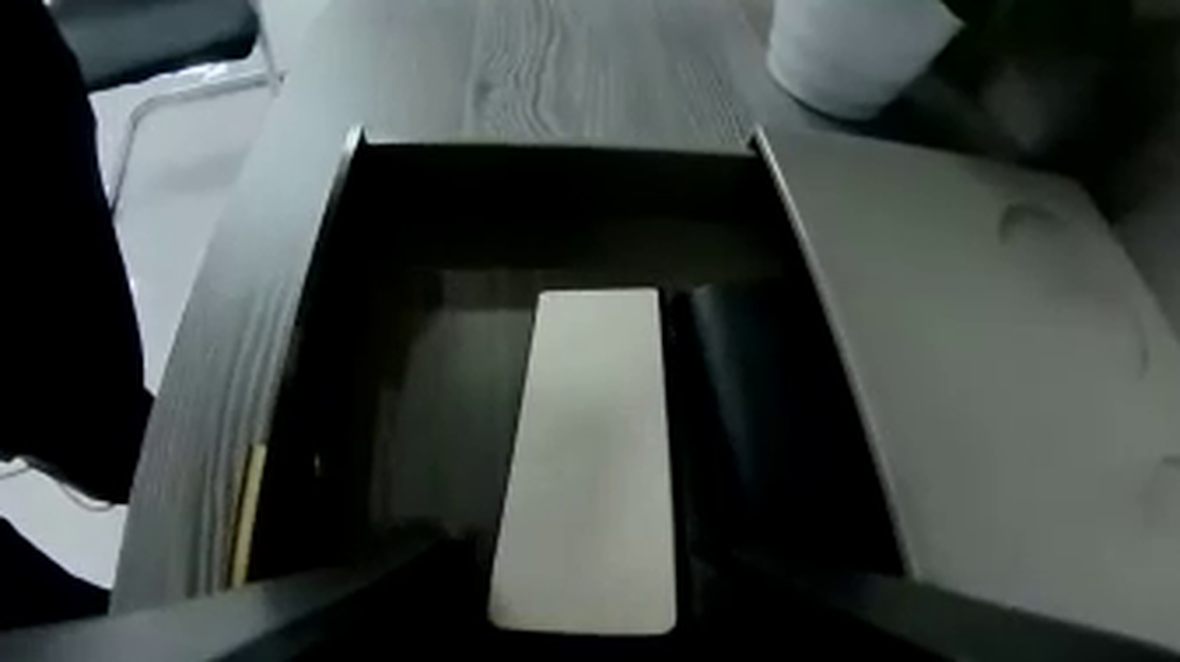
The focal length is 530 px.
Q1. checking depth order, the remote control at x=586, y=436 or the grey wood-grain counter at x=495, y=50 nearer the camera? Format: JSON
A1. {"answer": "remote control"}

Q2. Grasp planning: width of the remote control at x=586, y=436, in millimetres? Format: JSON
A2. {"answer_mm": 35}

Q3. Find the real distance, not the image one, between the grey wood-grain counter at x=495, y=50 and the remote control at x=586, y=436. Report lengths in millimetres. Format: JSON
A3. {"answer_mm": 218}

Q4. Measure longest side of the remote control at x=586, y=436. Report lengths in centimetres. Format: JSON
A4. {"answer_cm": 8.0}

